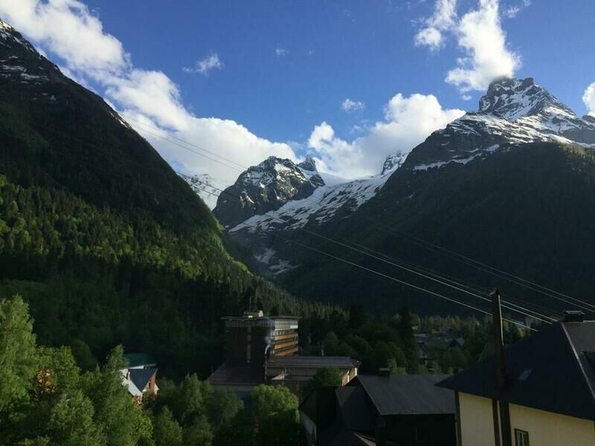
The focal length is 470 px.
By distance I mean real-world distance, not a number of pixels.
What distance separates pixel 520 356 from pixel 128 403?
1952 centimetres

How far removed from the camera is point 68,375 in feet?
85.9

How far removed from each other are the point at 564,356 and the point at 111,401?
65.4 feet

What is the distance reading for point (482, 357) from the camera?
42594mm

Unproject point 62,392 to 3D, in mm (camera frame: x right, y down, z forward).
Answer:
(-11130, 8000, 22266)

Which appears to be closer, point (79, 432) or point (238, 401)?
point (79, 432)

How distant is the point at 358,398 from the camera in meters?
31.8

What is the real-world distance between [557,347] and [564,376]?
2032 millimetres

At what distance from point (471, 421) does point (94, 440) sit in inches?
646

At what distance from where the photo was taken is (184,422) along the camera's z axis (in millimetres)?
50250

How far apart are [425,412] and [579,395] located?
15.9m

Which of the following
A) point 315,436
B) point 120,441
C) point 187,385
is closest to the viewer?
point 120,441

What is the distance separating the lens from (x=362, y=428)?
29.6 metres

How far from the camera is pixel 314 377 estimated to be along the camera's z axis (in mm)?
53062

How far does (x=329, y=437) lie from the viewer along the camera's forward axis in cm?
3036

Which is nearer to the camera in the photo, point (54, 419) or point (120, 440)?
point (54, 419)

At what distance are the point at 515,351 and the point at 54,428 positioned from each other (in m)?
19.6

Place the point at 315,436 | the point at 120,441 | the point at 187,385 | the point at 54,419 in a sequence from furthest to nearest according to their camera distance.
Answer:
1. the point at 187,385
2. the point at 315,436
3. the point at 120,441
4. the point at 54,419

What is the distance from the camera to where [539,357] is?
18875 millimetres

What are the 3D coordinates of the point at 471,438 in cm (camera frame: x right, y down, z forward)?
(800, 995, 2169)

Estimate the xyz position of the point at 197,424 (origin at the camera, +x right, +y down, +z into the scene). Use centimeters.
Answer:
(-988, 1995, 4653)

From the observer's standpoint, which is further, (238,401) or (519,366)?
(238,401)

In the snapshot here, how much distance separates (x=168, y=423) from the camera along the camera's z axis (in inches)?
1554
